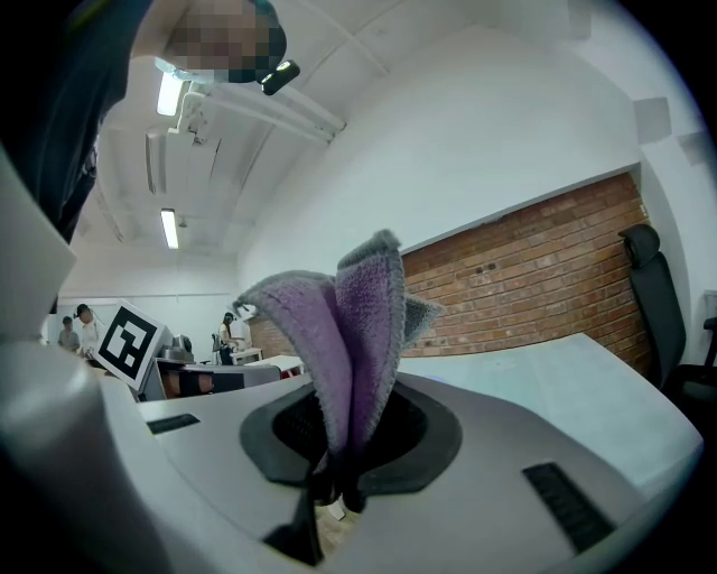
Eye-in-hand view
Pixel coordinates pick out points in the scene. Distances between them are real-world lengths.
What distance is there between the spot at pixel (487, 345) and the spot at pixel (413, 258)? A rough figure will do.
26 in
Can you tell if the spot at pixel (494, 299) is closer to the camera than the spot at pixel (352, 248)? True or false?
true
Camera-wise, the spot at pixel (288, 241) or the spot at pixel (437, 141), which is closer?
the spot at pixel (437, 141)
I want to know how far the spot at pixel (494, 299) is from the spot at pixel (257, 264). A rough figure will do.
119 in
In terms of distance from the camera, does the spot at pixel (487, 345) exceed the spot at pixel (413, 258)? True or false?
false
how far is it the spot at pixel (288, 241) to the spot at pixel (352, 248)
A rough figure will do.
40 in
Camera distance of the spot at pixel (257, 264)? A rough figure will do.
101 in
